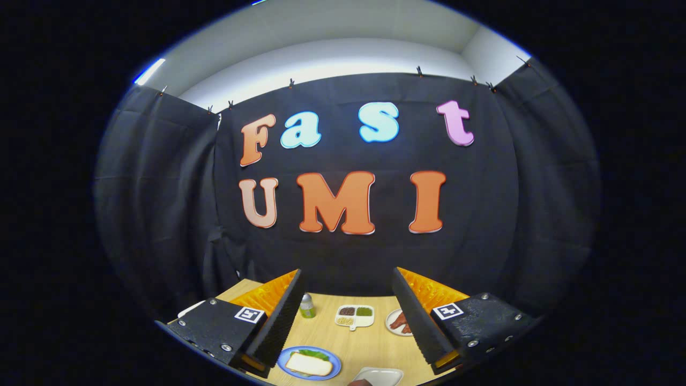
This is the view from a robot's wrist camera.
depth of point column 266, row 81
98.0 centimeters
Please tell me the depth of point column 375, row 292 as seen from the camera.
80.1 centimeters
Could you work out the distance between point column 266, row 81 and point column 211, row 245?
150.6 centimeters
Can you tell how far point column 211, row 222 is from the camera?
99.9 centimeters
